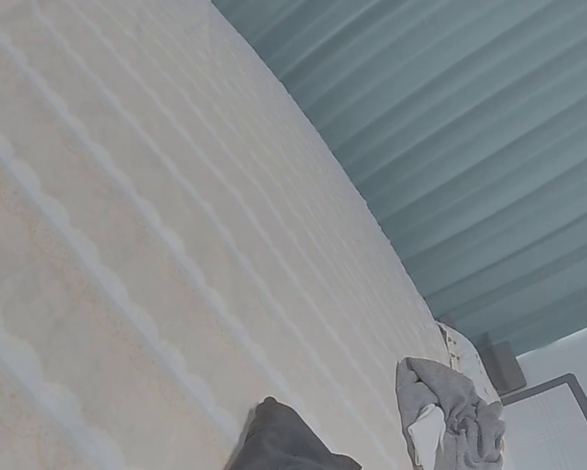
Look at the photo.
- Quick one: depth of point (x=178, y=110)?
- Estimated at 424 millimeters.
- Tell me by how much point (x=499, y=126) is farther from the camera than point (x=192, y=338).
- Something like 1283 millimeters.
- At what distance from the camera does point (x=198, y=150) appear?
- That's 404 millimeters.
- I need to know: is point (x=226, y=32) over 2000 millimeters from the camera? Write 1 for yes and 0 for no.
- 0
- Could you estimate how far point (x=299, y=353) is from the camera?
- I'd estimate 343 millimeters.
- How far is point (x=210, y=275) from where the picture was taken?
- It's roughly 288 millimeters from the lens.
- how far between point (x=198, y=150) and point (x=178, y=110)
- Best guess: 65 millimeters.
